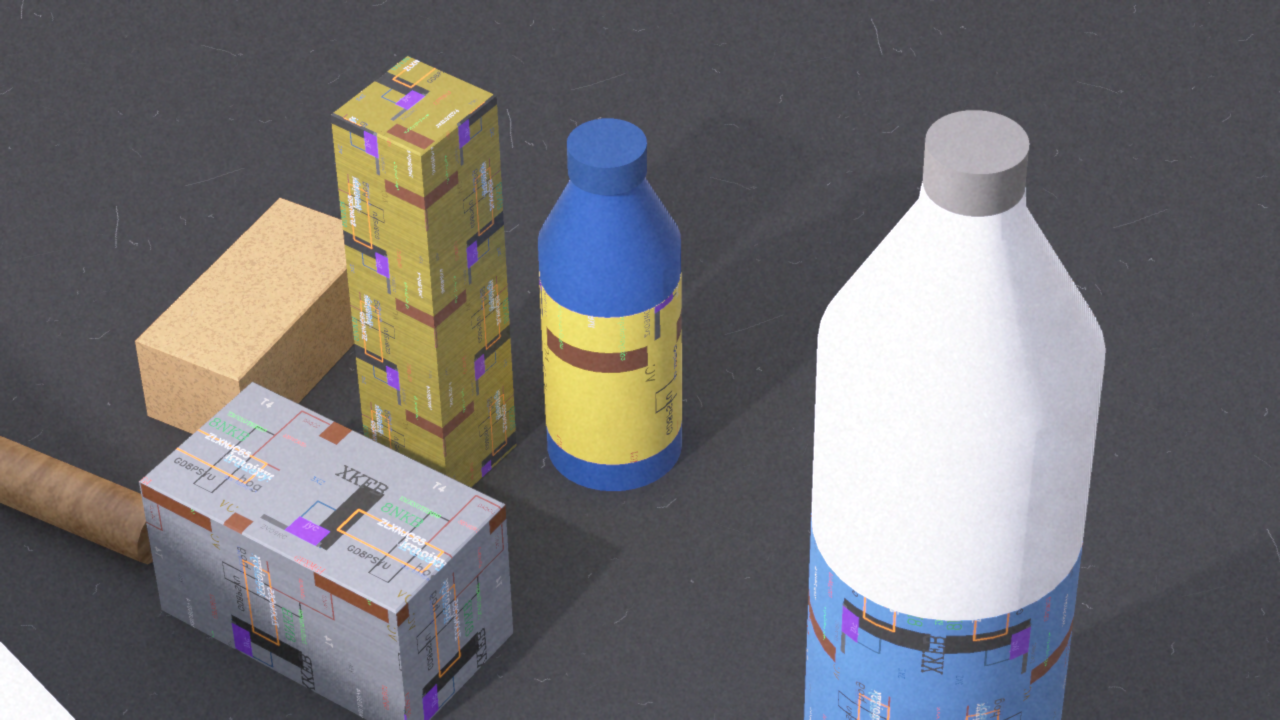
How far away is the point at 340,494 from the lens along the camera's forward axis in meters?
1.10

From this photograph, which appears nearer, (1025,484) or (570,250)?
(1025,484)

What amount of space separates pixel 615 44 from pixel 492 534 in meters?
0.39

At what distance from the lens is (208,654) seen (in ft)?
3.75

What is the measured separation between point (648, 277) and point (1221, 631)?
0.26 meters

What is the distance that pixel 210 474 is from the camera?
1.11 metres

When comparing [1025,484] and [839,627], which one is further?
[839,627]

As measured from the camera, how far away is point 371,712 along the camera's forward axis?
111.1 centimetres

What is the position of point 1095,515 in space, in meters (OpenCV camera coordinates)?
(0.181, 0.062, 1.191)

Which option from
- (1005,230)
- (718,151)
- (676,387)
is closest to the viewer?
(1005,230)

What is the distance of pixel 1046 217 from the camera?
1.33 metres

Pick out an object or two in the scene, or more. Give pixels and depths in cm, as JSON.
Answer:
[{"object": "box", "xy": [252, 320], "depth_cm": 121.9}]

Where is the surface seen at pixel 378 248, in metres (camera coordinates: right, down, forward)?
(-0.098, -0.042, 1.126)

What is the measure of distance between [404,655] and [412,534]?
0.145ft

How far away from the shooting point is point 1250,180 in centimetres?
134.6

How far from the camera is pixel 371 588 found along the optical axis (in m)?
1.07

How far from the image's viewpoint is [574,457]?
1.20 meters

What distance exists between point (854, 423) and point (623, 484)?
12.10 inches
